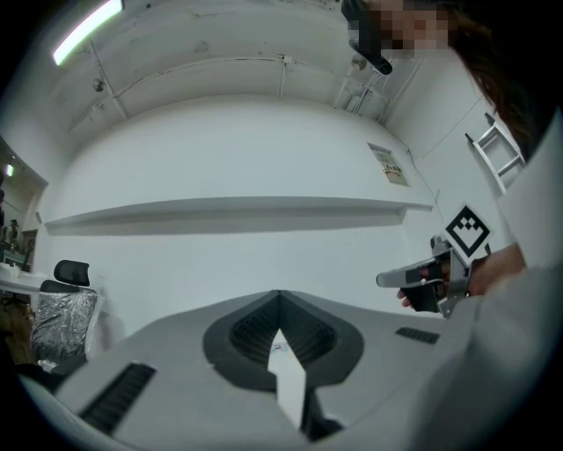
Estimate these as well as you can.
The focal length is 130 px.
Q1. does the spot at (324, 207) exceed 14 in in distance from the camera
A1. yes

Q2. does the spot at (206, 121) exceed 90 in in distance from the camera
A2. no

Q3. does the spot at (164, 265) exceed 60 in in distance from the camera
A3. no

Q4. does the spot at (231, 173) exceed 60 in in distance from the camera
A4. no

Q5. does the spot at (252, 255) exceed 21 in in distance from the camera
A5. yes

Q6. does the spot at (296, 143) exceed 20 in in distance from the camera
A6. yes

